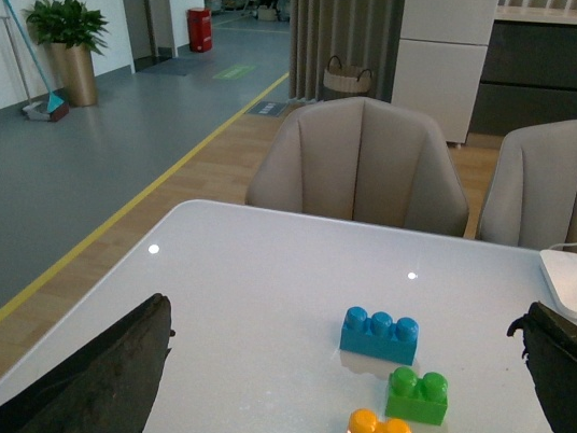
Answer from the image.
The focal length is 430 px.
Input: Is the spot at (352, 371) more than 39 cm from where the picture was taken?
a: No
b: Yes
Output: b
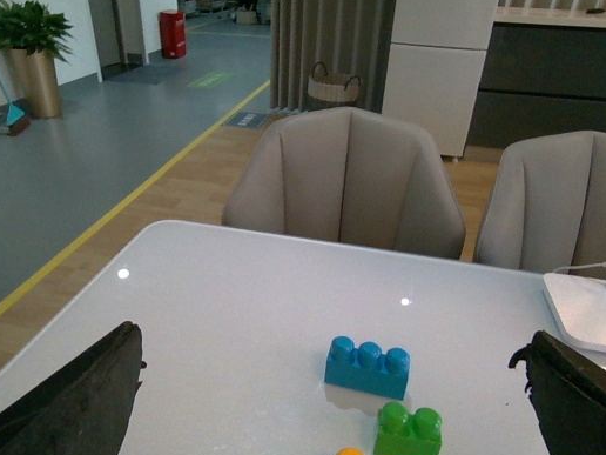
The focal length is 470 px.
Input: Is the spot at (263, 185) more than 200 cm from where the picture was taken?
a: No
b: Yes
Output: a
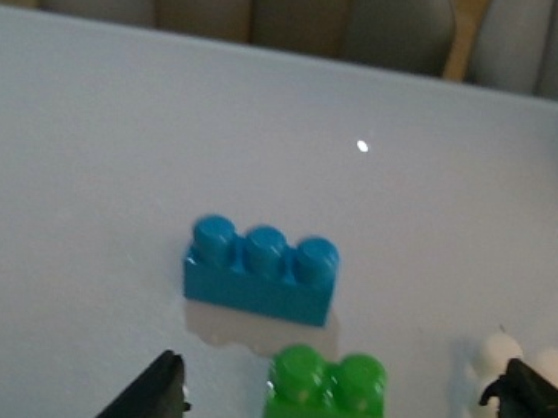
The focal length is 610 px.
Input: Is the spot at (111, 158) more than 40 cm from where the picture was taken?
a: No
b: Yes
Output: b
